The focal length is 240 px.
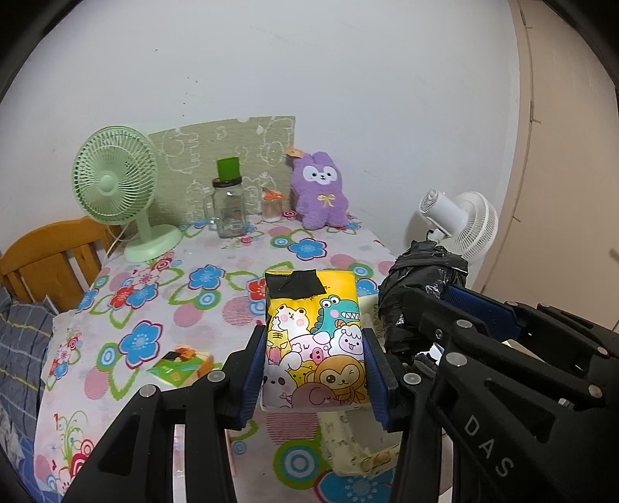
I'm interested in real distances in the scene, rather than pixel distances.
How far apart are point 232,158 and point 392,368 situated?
51.8 cm

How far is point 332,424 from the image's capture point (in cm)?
14.0

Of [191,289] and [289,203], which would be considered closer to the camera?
[191,289]

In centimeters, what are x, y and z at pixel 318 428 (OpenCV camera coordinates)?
(0.7, 16.6, 21.1)

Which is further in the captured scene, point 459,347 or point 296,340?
point 296,340

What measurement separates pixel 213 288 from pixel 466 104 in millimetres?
1027

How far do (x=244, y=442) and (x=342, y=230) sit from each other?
50.3 cm

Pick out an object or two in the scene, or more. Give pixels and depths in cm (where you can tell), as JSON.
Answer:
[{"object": "table", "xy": [232, 310], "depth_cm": 35.1}, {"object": "desk fan", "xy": [116, 182], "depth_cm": 31.3}, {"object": "board", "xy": [232, 151], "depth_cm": 55.6}, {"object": "chair", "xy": [50, 255]}, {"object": "small bottle", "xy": [272, 207], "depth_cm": 58.5}, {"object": "plush toy", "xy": [321, 194], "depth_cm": 56.1}]

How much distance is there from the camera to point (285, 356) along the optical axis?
9.8 centimetres

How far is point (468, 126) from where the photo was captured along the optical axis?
651mm

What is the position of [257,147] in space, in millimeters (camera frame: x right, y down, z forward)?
(-147, -329, 570)

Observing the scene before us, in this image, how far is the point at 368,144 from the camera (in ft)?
2.089

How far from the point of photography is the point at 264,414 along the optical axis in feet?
0.728

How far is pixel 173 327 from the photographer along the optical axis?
0.312m

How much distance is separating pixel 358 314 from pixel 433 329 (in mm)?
38

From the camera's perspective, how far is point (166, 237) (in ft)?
1.667

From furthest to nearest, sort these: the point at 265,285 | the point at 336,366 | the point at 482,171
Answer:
the point at 482,171 > the point at 265,285 > the point at 336,366

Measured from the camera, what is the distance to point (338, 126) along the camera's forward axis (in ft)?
1.926
